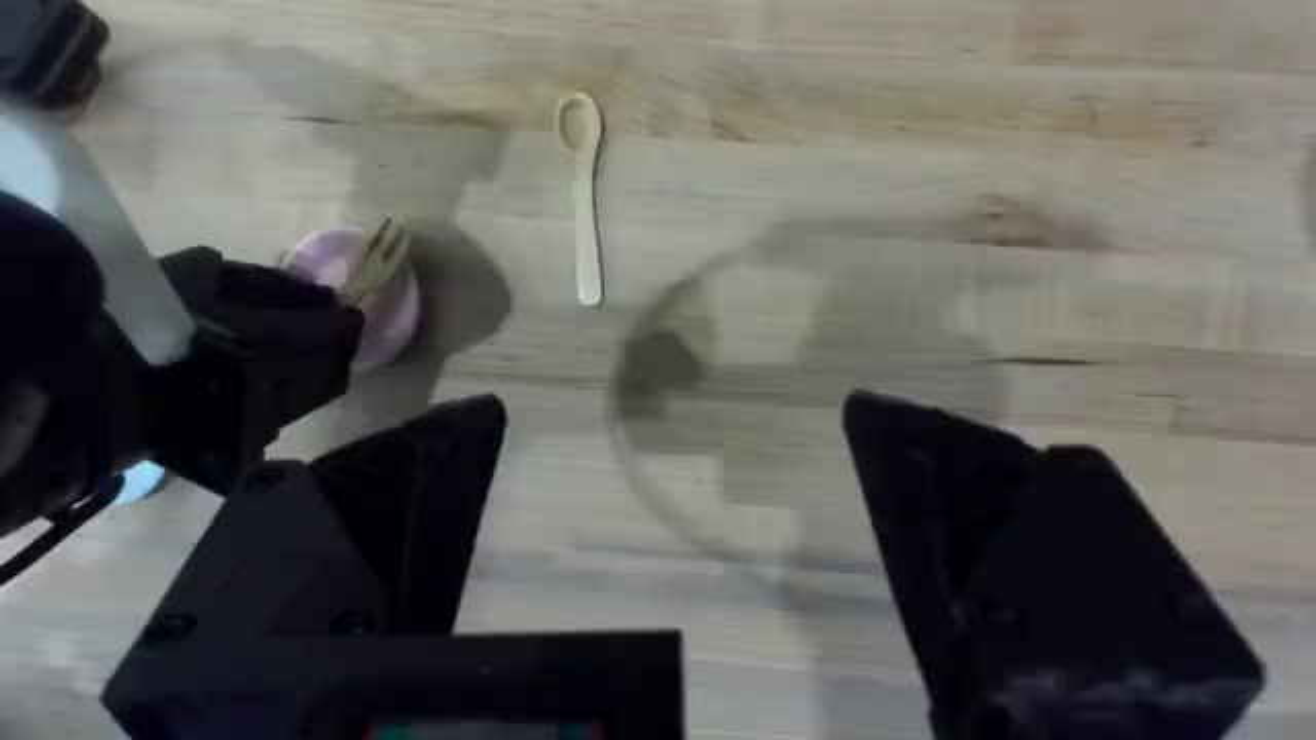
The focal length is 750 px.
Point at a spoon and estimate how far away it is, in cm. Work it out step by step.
Position in the image: (585, 194)
Edge pixels: (578, 91), (578, 301)
Size in the image = 301 − 91 = 210 px
Real size ≈ 10.9 cm
Depth = focal length × real size ÷ size in the image = 750 × 10.9 ÷ 210 = 38.9 cm
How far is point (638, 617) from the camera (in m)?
0.416
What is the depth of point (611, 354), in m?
0.405
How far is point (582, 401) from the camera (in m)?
0.409
